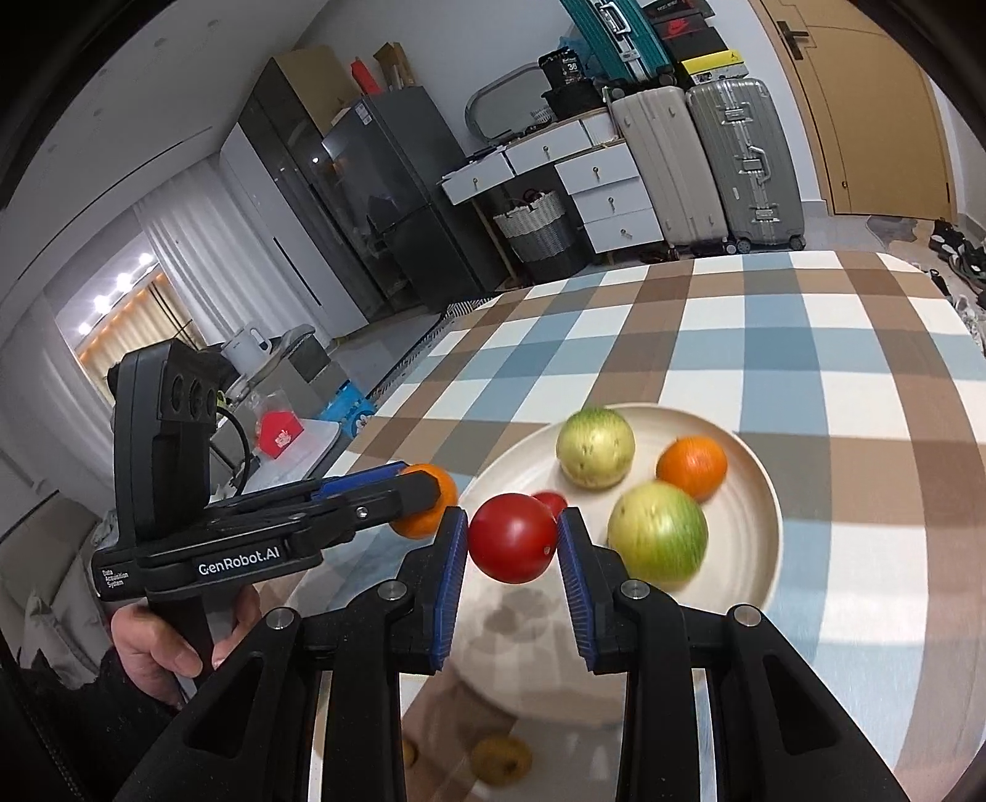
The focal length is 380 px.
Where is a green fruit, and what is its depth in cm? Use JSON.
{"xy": [659, 530], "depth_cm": 14.9}
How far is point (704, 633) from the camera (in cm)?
6.7
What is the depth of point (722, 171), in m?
1.06
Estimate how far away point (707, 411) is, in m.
0.25
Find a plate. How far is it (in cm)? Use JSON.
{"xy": [515, 649], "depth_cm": 18.1}
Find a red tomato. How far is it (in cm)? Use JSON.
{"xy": [511, 533], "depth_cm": 11.7}
